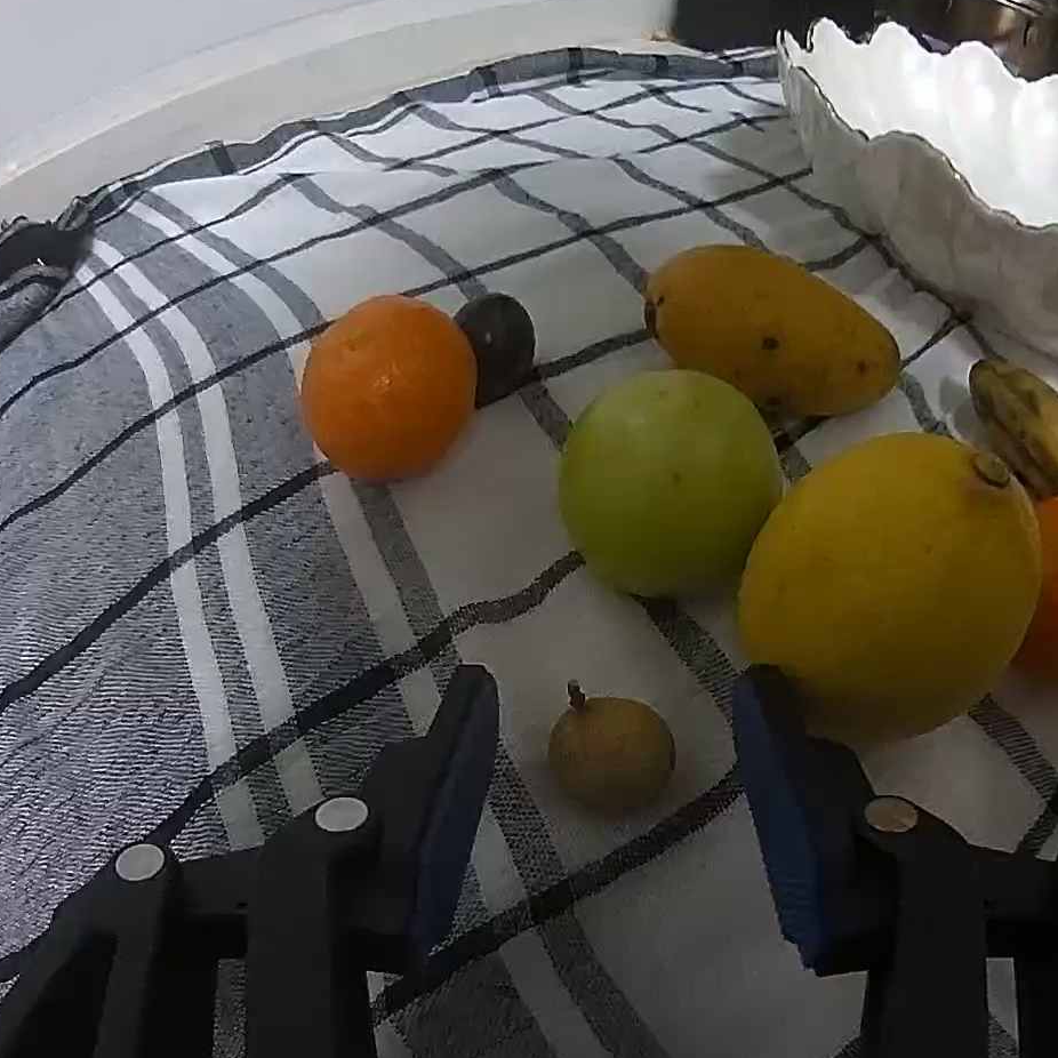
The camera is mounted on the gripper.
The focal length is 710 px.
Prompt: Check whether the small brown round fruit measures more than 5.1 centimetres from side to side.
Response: no

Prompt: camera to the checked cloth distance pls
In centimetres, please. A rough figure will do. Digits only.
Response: 15

